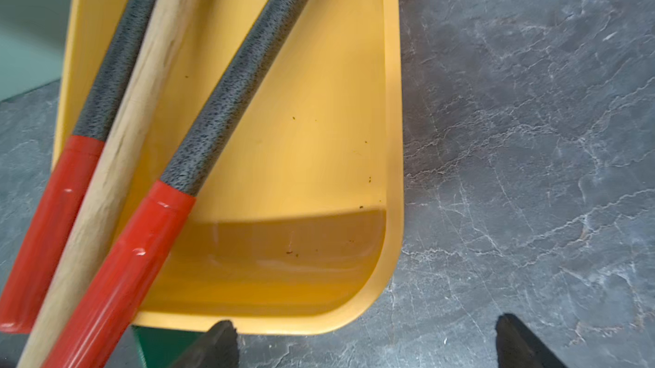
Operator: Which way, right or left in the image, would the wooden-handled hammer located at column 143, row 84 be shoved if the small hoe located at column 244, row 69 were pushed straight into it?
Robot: left
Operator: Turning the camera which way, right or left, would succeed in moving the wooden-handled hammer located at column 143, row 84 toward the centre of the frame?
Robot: left
